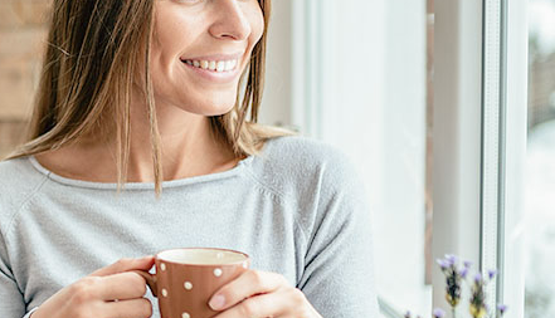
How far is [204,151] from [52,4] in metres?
0.27

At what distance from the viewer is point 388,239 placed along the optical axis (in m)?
1.64

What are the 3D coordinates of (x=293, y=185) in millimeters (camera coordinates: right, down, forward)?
(20, 33, 1134)

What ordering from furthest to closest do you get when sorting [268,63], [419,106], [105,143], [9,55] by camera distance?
[9,55]
[268,63]
[419,106]
[105,143]

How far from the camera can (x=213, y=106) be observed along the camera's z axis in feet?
3.36

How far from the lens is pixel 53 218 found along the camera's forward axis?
1.10 m

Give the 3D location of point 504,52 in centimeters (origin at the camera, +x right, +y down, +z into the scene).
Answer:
(24, -12, 101)

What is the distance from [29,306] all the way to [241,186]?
0.98 feet

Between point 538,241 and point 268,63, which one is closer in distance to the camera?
point 538,241

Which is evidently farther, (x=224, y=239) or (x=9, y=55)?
(x=9, y=55)

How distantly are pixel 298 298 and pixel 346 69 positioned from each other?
40.2 inches

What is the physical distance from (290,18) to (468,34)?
977 mm

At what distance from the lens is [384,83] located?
1666 millimetres

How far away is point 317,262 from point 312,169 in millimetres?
122

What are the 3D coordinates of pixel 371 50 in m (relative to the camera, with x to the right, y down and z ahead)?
(0.17, -0.20, 1.69)

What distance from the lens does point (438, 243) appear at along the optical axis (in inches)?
41.1

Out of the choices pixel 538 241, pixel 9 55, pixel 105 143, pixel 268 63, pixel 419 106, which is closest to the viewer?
pixel 538 241

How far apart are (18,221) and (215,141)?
28 cm

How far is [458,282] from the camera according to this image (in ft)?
2.03

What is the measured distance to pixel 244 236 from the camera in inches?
43.4

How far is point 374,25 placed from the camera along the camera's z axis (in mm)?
1686

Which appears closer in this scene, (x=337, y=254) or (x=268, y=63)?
(x=337, y=254)

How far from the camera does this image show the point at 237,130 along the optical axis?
3.84 ft
